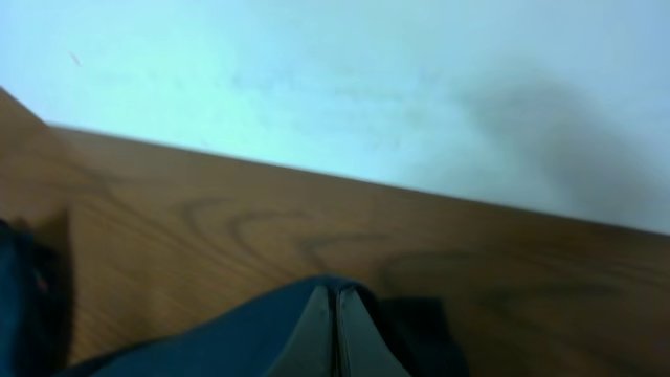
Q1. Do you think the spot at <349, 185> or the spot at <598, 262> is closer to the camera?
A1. spot at <598, 262>

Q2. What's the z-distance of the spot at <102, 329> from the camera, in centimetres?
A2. 40.1

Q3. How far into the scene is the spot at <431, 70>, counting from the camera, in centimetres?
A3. 25.9

